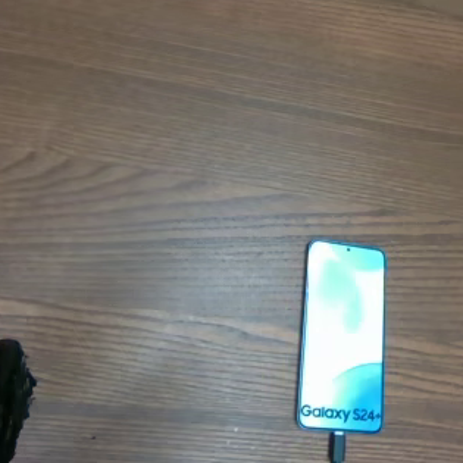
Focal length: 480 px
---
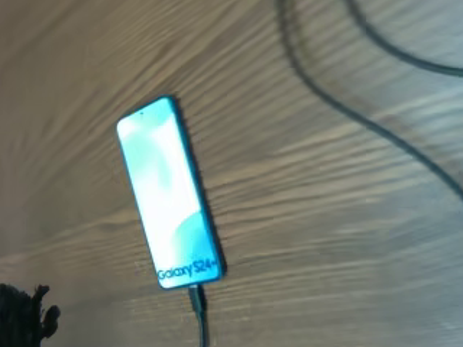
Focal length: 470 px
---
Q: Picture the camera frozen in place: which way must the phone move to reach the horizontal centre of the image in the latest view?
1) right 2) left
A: 1
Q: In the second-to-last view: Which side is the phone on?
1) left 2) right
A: 2
